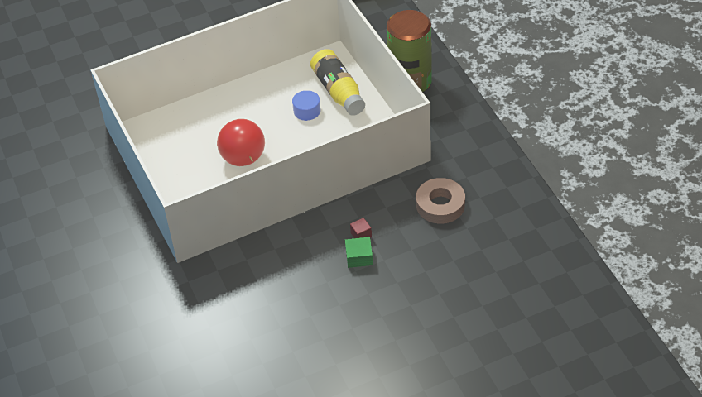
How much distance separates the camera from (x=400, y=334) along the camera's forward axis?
179.6cm

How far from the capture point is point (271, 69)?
2.14m

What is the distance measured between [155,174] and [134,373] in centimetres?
34.6

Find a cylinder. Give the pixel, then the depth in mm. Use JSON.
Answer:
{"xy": [306, 105], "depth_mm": 2045}

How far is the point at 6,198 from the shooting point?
199.0 cm

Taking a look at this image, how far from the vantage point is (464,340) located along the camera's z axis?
1785mm

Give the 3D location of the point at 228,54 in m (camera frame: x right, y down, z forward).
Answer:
(-0.187, -0.221, 2.082)

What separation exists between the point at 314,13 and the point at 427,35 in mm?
202

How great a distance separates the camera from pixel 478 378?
174.5 cm

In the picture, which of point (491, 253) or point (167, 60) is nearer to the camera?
point (491, 253)

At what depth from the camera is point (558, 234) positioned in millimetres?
1893

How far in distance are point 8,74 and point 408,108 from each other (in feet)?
2.15

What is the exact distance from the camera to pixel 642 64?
324.5 cm

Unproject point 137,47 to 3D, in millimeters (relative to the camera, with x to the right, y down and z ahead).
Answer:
(-343, -243, 2190)

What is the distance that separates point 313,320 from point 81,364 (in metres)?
0.31

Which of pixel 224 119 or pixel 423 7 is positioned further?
pixel 423 7

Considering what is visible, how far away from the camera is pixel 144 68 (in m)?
2.02

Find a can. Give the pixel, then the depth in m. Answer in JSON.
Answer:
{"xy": [411, 45], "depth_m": 2.002}

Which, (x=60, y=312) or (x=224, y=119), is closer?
(x=60, y=312)
